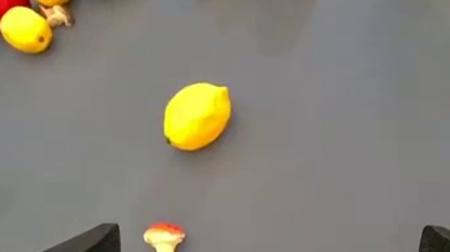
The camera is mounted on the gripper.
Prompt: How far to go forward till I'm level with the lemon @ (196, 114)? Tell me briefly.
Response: 263 mm from the fingertips.

